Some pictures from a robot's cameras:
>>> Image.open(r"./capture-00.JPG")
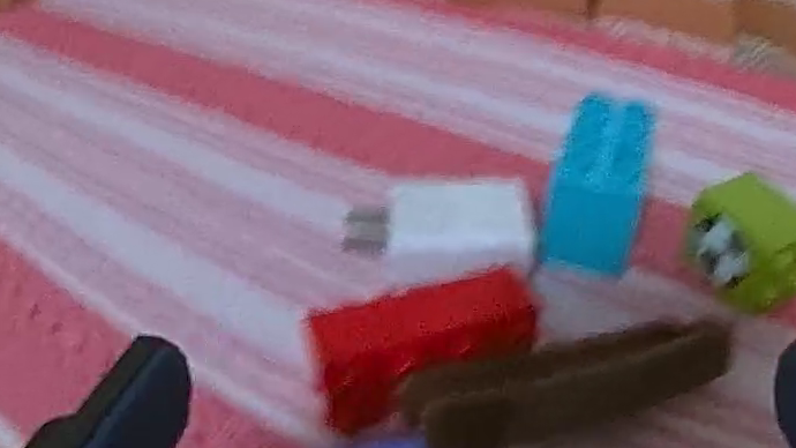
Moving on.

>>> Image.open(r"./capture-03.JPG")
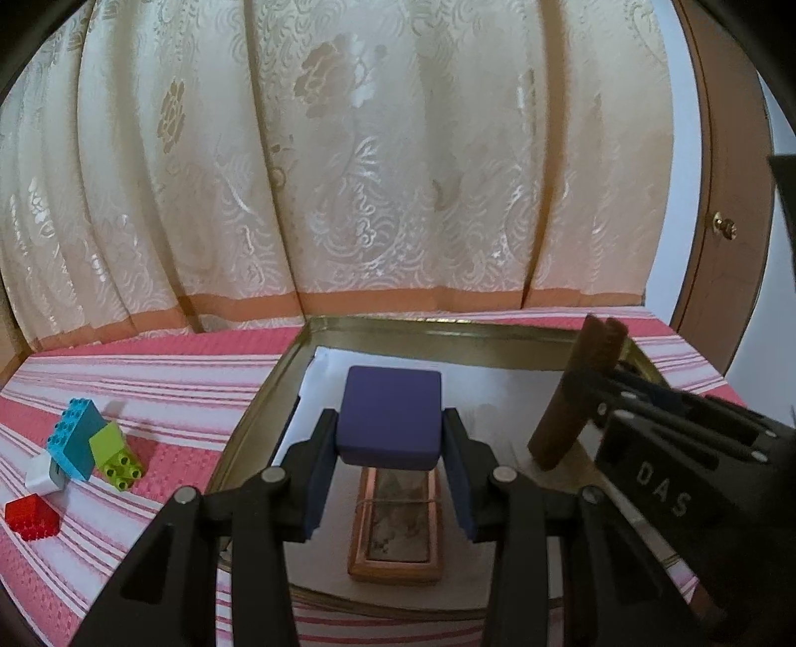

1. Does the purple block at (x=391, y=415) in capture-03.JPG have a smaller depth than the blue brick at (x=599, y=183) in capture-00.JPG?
yes
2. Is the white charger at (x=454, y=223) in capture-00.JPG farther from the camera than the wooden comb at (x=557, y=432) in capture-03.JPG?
yes
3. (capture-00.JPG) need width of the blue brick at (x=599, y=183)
33 millimeters
